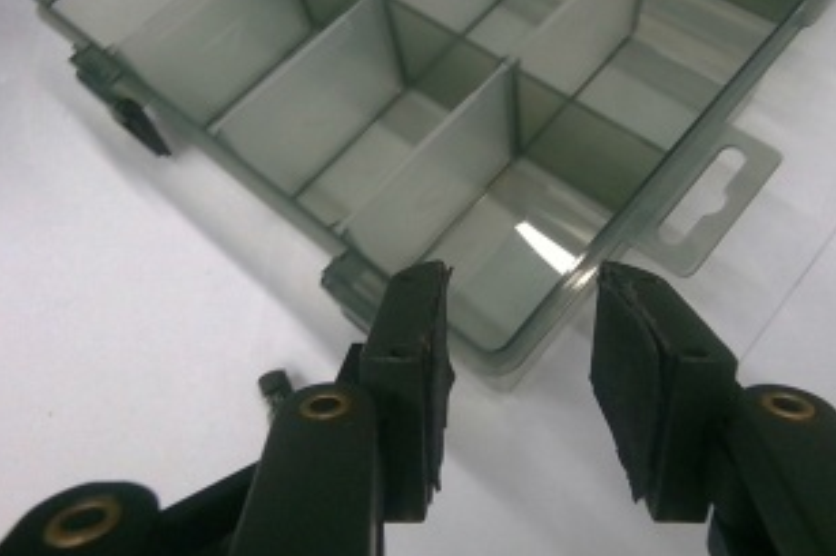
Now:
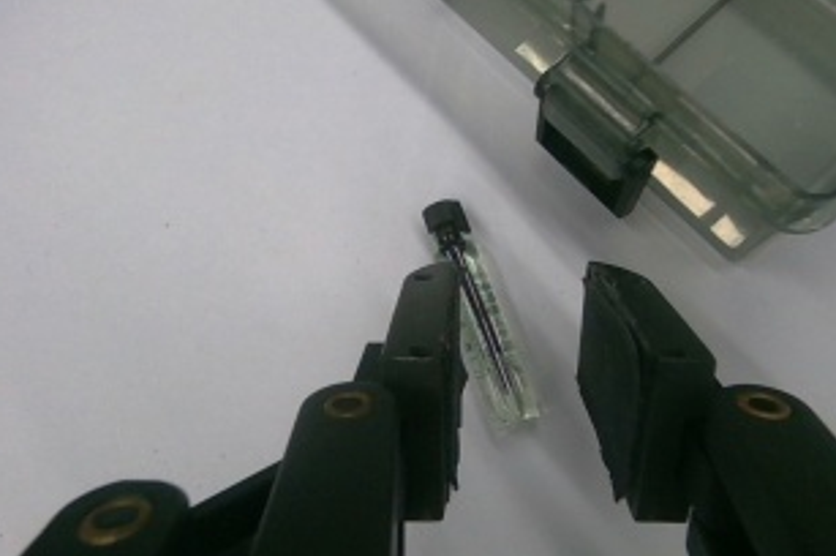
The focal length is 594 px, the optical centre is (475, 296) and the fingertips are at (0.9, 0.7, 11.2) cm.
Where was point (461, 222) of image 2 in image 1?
[286, 387]
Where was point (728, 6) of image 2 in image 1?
[487, 194]
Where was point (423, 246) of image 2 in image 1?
[261, 407]
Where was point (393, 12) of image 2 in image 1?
[237, 222]
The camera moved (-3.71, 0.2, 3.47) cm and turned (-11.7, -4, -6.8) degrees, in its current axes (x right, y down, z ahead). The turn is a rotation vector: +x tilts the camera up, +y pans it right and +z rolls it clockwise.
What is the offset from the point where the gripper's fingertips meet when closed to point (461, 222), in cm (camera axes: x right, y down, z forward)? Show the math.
In image 1: (286, 387)
Lens distortion: small
Without the rotation = (286, 387) rotated by (11.7, 4, 6.8) degrees = (330, 245)
Shift in x = 330 - 461 = -131 px
Pixels from centre = 330 - 475 = -145 px
Depth = (focal length * move right - pixels from centre * move ahead) / shift = (594 * (-3.71) - (-145) * 3.47) / (-131) = (-2203.74 - (-503.15)) / (-131) = -1700.59 / (-131) = 13.0 cm
Right of the camera = (x - centre x) * depth / focal length = (461 - 475) * 13.0 / 594 = -0.3 cm
Down from the camera = (y - centre y) * depth / focal length = (222 - 296) * 13.0 / 594 = -1.6 cm
From the fingertips = (right, down, depth) - fingertips = (-0.3, -1.6, 13.0) - (0.9, 0.7, 11.2) = (-1.2, -2.3, 1.8) cm
Would the fingertips close on that exact spot? no
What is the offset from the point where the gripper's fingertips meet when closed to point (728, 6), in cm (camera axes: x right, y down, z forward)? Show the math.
In image 1: (487, 194)
Lens distortion: small
Without the rotation = (487, 194) rotated by (11.7, 4, 6.8) degrees = (551, 67)
Shift in x = 551 - 728 = -177 px
Pixels from centre = 551 - 475 = 76 px
Depth = (focal length * move right - pixels from centre * move ahead) / shift = (594 * (-3.71) - 76 * 3.47) / (-177) = (-2203.74 - 263.72) / (-177) = -2467.46 / (-177) = 13.9 cm
Right of the camera = (x - centre x) * depth / focal length = (728 - 475) * 13.9 / 594 = 5.9 cm
Down from the camera = (y - centre y) * depth / focal length = (6 - 296) * 13.9 / 594 = -6.8 cm
From the fingertips = (right, down, depth) - fingertips = (5.9, -6.8, 13.9) - (0.9, 0.7, 11.2) = (5.0, -7.5, 2.7) cm
Would the fingertips close on that exact spot? no
